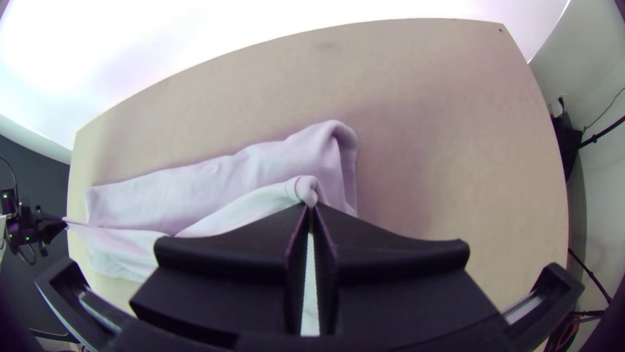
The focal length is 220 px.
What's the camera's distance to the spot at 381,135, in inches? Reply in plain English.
The camera sees the spot at 381,135 at a depth of 8.8 inches.
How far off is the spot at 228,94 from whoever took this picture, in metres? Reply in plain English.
The spot at 228,94 sits 0.285 metres from the camera.
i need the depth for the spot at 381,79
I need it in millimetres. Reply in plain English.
Measured from the camera, the spot at 381,79 is 240 millimetres away.
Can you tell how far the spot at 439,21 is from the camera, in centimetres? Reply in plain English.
The camera is separated from the spot at 439,21 by 24.6 centimetres.
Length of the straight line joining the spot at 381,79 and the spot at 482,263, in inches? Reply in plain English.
The spot at 482,263 lies at a distance from the spot at 381,79 of about 9.3 inches.
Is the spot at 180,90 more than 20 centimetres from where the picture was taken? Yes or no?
Yes
